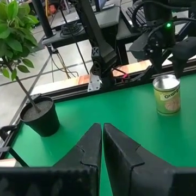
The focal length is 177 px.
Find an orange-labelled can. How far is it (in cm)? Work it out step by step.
Pixel: (166, 95)
Endpoints: (166, 74), (167, 114)
Size in pixels = √((167 - 166)² + (114 - 74)²) = 40 px
Physical size ≈ 11.5 cm
Distance from the camera = focal length × physical size / size in pixels = 177 × 11.5 / 40 = 50.9 cm
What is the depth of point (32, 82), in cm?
319.3
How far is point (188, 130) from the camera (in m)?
0.465
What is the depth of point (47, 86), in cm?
90.9
